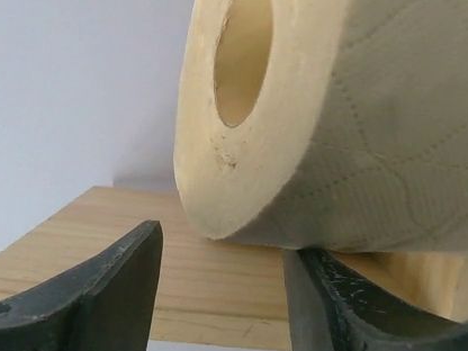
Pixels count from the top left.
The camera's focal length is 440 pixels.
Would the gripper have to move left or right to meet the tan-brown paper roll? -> right
